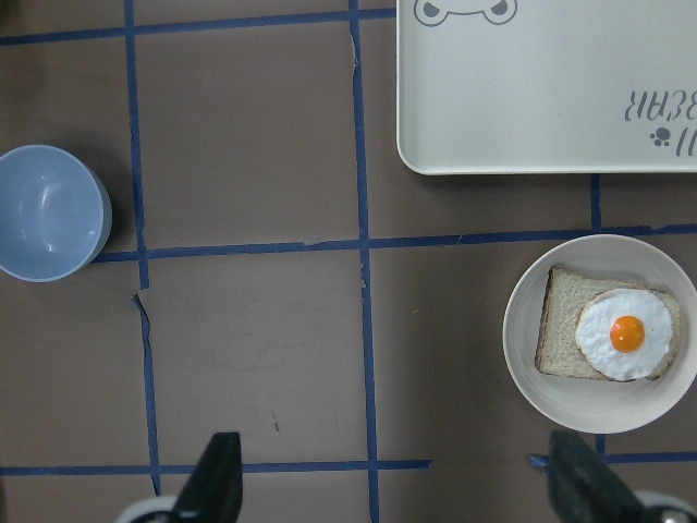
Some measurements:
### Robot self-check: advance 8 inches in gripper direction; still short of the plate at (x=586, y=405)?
yep

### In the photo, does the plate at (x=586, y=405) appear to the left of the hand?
nope

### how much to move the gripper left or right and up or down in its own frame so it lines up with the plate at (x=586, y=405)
right by 9.1 inches, then down by 5.0 inches

